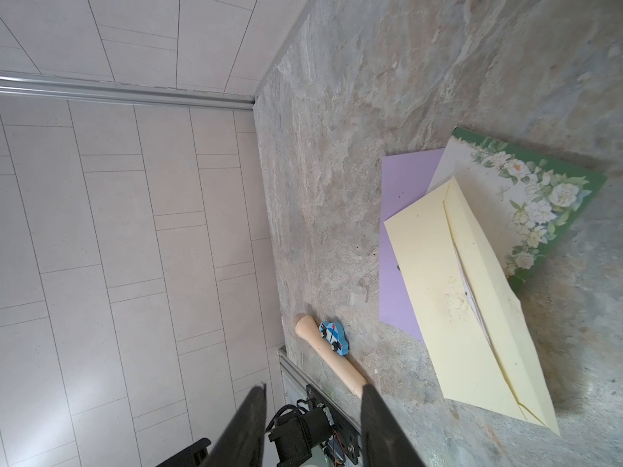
left shift needed to align gripper with the purple sheet at [407, 169]? (yes/no)
No

left shift needed to align gripper with the yellow envelope at [485, 360]? (yes/no)
No

Advance the TCP 6 cm along its approach direction: would it remain short of the yellow envelope at [485, 360]? (yes/no)
Yes

Find the depth of the purple sheet at [407, 169].
31.6 cm from the camera.

Which way, up or down in its own camera frame, should the end effector shift to point directly at the purple sheet at [407, 169]?
It has to go up to point at the purple sheet at [407, 169].

